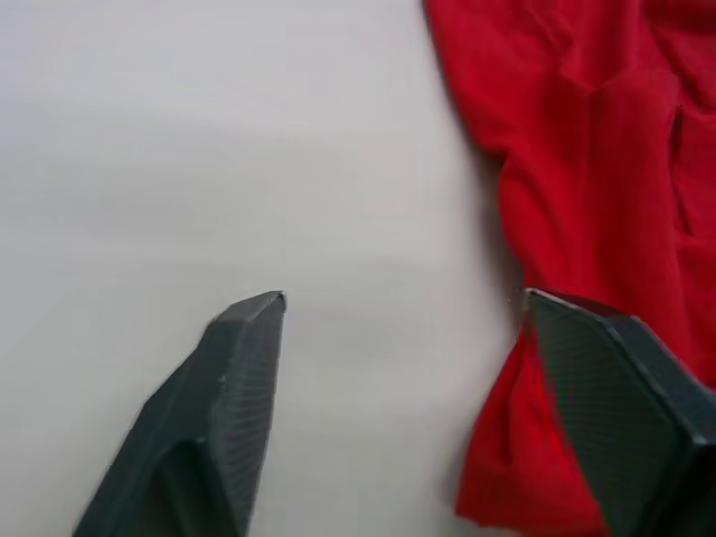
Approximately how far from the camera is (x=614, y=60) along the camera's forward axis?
196 mm

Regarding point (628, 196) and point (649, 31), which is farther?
point (649, 31)

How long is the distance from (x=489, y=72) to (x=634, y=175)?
0.238ft

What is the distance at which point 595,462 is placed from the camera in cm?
7.1

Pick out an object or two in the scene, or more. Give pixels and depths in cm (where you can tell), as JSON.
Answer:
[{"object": "shirt", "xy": [582, 156], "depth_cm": 16.4}, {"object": "pale bench", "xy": [201, 144]}]

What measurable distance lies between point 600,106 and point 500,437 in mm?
131

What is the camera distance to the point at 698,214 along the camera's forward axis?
165 millimetres

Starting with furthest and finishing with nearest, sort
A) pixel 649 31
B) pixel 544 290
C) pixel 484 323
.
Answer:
pixel 649 31 > pixel 484 323 > pixel 544 290

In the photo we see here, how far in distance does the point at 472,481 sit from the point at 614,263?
85 mm

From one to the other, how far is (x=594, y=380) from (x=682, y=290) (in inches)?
3.99

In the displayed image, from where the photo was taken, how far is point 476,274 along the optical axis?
0.150 m

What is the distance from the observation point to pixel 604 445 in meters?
0.069

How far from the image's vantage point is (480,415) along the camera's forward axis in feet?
0.417

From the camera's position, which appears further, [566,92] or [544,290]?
[566,92]

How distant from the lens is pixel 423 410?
124mm

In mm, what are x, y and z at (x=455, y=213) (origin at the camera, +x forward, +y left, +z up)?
(161, -36, 20)

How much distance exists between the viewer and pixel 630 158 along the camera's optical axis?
15.6cm

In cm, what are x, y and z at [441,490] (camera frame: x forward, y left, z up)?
(11.7, -2.2, -6.0)
